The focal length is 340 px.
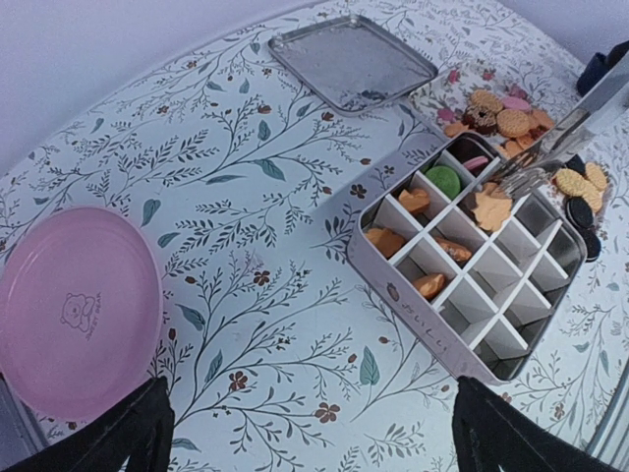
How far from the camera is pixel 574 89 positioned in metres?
0.47

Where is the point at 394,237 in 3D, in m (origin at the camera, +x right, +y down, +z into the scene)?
(0.070, 0.005, 0.278)

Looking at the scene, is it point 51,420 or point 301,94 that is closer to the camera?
point 51,420

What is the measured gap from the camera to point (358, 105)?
1.250ft

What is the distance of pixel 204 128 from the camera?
0.36 metres

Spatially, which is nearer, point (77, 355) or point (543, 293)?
point (77, 355)

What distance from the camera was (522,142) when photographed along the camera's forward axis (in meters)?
0.37

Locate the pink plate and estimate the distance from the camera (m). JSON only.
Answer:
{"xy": [74, 310], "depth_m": 0.254}

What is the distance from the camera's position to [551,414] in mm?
238

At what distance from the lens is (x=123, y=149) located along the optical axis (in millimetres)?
339

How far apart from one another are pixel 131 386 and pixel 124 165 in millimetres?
233

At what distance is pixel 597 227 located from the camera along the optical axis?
33.4 centimetres

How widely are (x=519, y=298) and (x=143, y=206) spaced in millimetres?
367

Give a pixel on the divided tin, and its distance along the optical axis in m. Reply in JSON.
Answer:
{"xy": [425, 329], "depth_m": 0.249}

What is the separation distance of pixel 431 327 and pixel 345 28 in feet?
1.49

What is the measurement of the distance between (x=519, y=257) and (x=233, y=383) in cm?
28.2

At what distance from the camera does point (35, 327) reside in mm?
239

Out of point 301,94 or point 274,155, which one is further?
point 301,94

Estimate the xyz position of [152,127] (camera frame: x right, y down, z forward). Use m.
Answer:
(-0.188, -0.123, 0.354)
